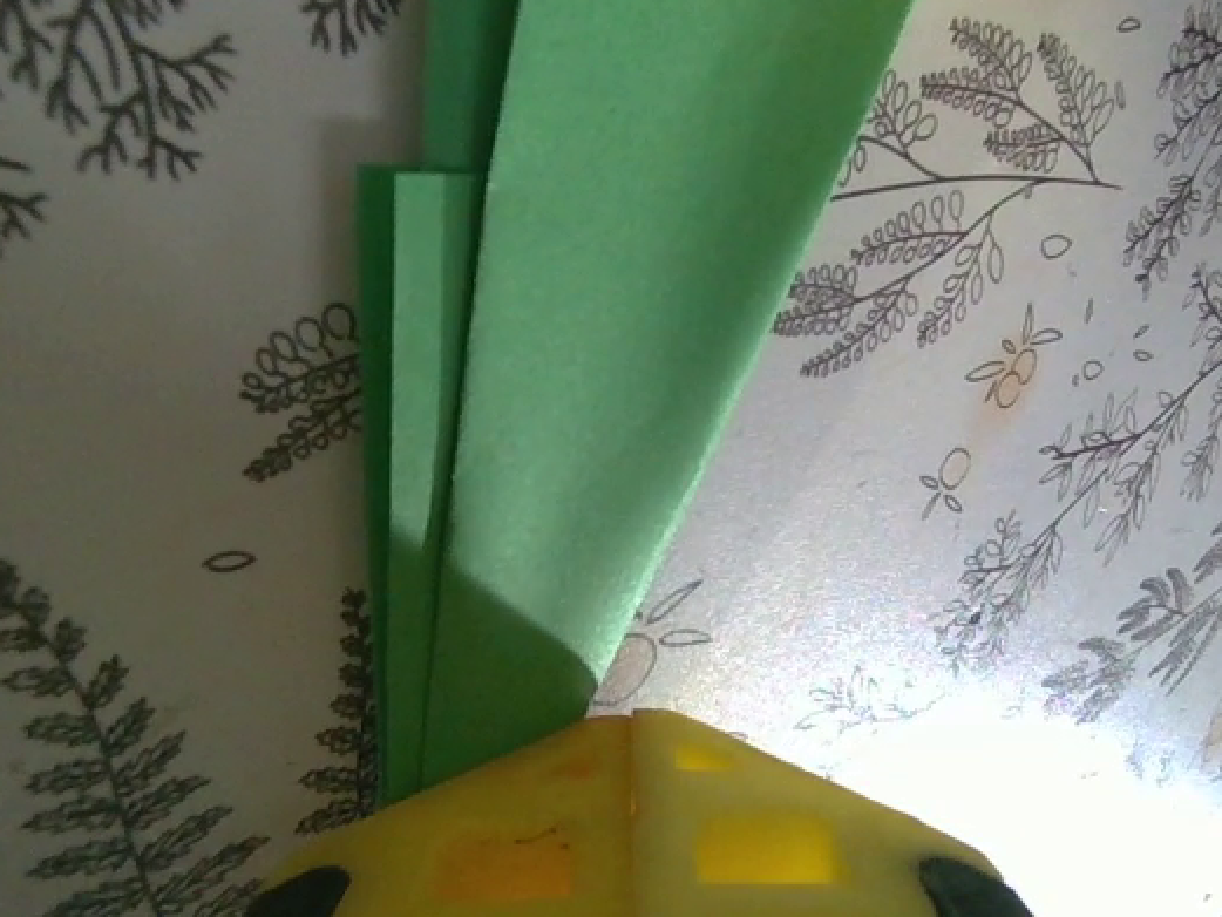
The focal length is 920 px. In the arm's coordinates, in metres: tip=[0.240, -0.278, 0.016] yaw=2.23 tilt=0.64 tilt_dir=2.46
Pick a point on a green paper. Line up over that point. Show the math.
Green paper: at (714, 8)
Going straight down, the gripper lands at: (622, 751)
Error right in the image: about 0.008 m
Error up in the image: about 0.070 m
Image right, in the arm's axes = (cos(yaw), sin(yaw)) = (cos(2.23), sin(2.23)) = (-0.612, 0.790)
Image up, in the arm's axes = (-sin(yaw), cos(yaw)) = (-0.790, -0.612)
Move = error right * image right + error up * image up = 0.008 * (-0.612, 0.790) + 0.070 * (-0.790, -0.612) = (-0.060, -0.037) m
New position = tip + move = (0.240, -0.278) + (-0.060, -0.037) = (0.180, -0.315) m
Distance to move = sqrt((-0.060)^2 + (-0.037)^2) = 0.070 m
Lined up to begin with (within 0.02 m)? 0.070 >= 0.02, so no
